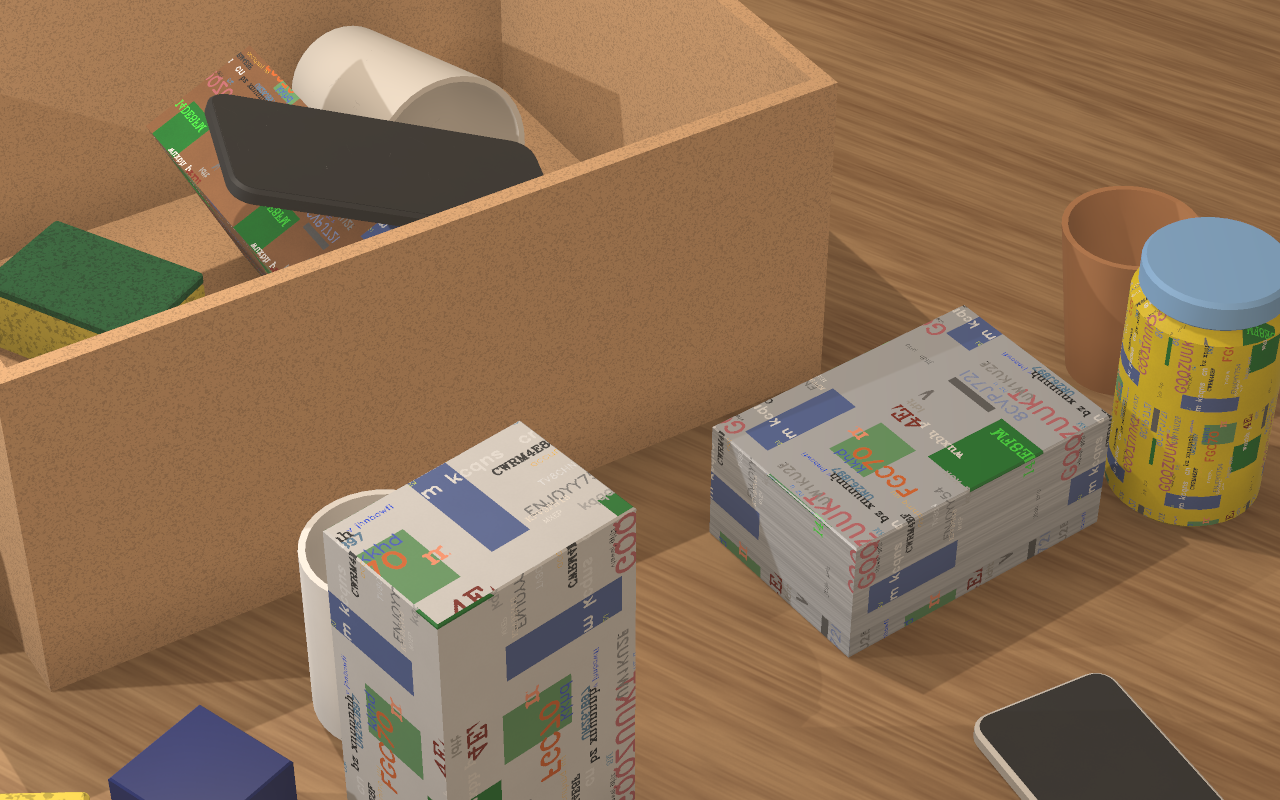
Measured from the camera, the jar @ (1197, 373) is 1.23 m away.
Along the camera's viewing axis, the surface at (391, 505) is 1.05 m out.
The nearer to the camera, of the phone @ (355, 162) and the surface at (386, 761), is the surface at (386, 761).
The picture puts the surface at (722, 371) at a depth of 1.33 m.
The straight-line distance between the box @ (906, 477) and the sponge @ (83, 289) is 0.41 m.
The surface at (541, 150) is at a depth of 1.51 m.
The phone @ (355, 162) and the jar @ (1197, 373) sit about 0.38 m from each other.
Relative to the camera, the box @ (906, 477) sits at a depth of 1.22 m.
